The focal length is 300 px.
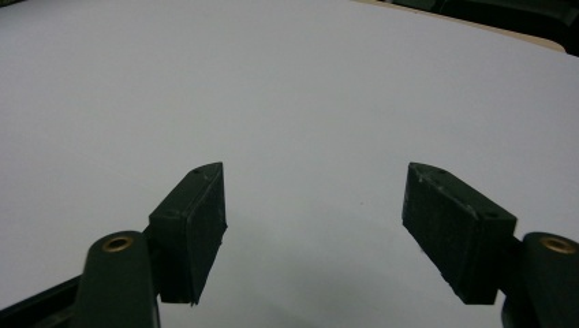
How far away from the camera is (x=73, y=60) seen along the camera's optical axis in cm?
27.8

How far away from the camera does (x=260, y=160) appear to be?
0.667 ft

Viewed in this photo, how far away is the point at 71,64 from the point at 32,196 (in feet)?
0.51

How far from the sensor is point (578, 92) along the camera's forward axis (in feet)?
0.95

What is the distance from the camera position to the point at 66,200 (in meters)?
0.17

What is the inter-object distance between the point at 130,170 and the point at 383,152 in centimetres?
17.3

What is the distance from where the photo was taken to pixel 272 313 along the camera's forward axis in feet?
0.45

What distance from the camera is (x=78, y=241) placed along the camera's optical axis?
0.514 feet

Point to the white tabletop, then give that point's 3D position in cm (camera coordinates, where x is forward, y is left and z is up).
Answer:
[307,96], at (25.8, -1.6, 5.8)

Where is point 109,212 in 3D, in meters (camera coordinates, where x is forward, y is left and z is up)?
(0.169, 0.103, -0.028)

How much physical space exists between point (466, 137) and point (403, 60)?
119 mm

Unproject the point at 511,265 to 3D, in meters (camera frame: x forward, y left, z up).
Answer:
(0.066, -0.050, -0.023)

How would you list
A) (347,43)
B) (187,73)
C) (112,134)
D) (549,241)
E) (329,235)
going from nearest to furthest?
1. (549,241)
2. (329,235)
3. (112,134)
4. (187,73)
5. (347,43)

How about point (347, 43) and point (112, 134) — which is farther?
point (347, 43)

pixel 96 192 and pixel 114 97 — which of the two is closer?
pixel 96 192

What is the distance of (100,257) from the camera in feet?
0.20

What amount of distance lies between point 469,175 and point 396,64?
0.15m

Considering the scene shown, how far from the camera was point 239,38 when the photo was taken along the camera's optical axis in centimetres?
32.5
